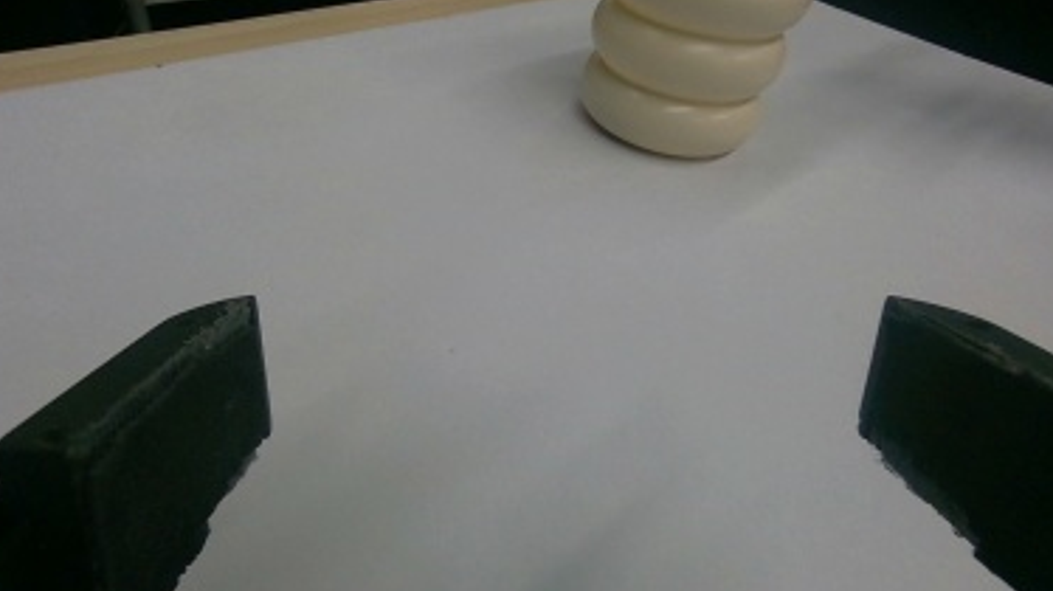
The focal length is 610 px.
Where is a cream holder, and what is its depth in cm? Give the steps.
Location: (696, 9)
Edges: (595, 26), (781, 60)
Size in the image = √((781 - 595)² + (60 - 26)²) = 189 px
Physical size ≈ 9.4 cm
Distance = focal length · physical size / size in the image = 610 · 9.4 / 189 = 30.3 cm
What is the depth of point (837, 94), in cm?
43.8
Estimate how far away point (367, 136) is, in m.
0.31
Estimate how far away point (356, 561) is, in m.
0.16
